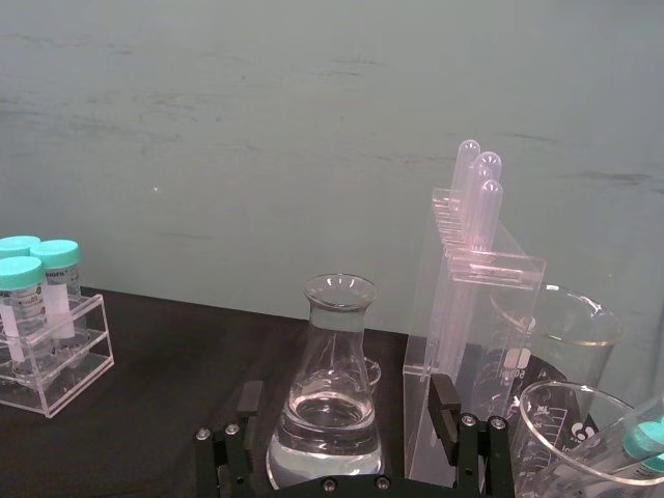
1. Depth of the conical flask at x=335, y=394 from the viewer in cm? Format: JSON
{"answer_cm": 24.6}
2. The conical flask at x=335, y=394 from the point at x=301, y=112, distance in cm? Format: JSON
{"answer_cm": 51.1}
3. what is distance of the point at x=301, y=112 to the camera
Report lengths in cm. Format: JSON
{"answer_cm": 65.2}
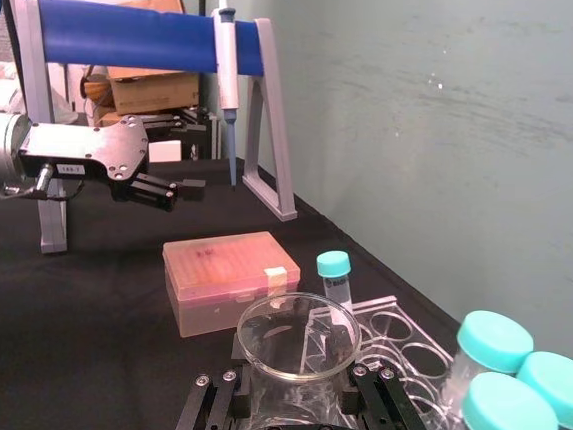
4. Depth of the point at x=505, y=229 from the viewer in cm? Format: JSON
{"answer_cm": 64.0}
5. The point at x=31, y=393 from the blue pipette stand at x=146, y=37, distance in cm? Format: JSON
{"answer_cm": 37.1}
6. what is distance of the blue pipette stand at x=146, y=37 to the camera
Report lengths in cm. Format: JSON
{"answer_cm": 44.1}
